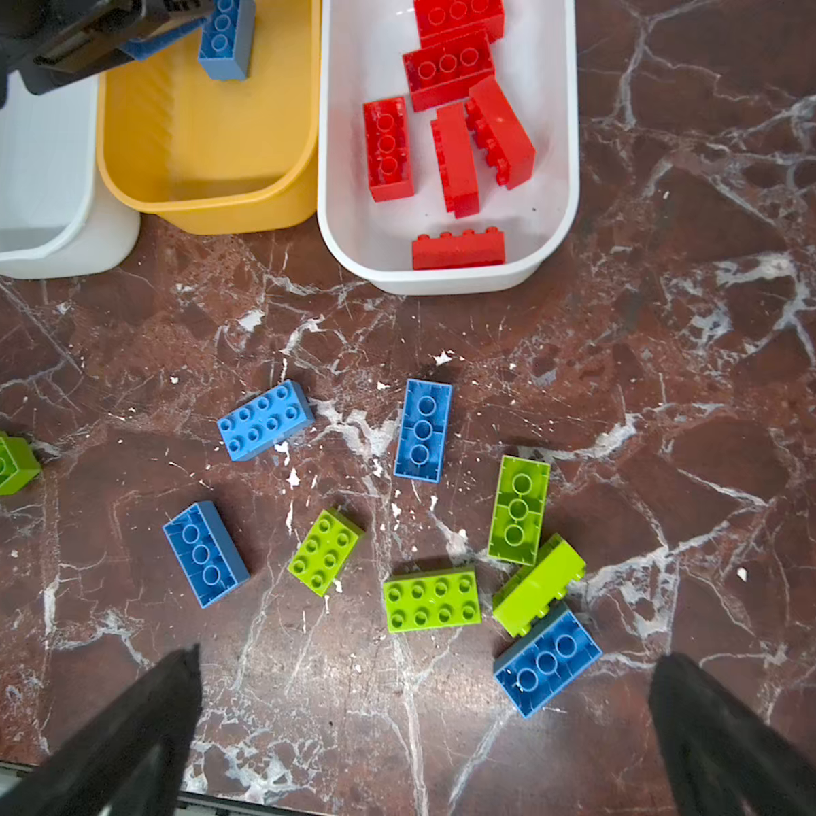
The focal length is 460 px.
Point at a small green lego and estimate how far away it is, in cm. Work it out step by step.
Location: (334, 536)
Opposite edges: (305, 583), (345, 517)
Size in pixels = √((345 - 305)² + (583 - 517)²) = 77 px
Actual size ≈ 5.1 cm
Distance = focal length · actual size / size in pixels = 460 · 5.1 / 77 = 30.5 cm
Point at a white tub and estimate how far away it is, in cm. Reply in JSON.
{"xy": [370, 29], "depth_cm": 36.6}
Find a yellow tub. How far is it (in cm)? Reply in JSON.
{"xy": [207, 151], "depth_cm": 38.4}
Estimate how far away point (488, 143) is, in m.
0.324
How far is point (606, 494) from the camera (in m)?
0.320
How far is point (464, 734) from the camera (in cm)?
31.8
